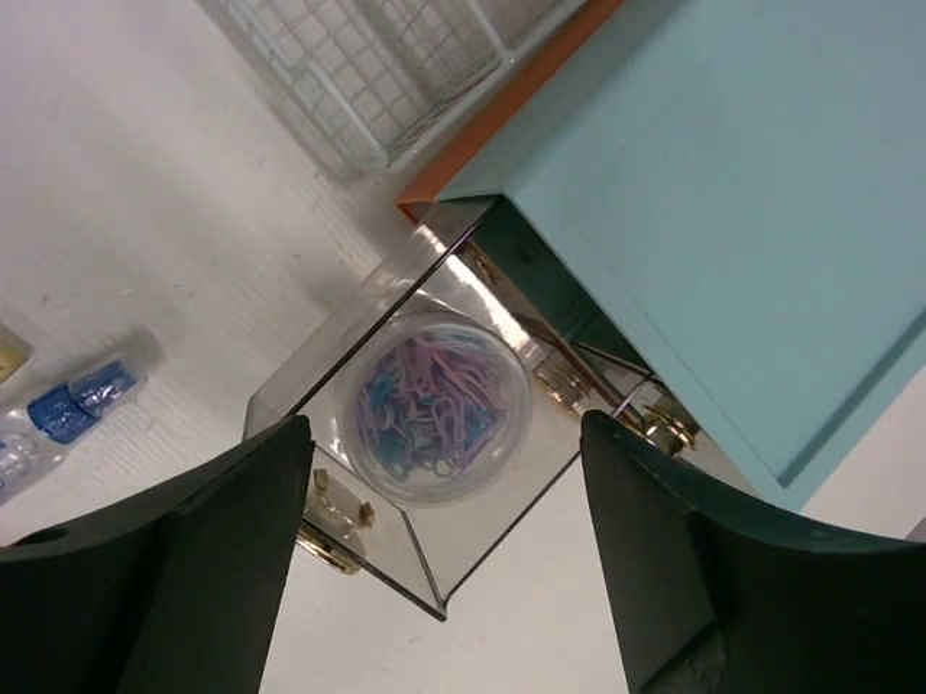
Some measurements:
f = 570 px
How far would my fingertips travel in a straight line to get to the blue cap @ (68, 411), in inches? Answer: 7.2
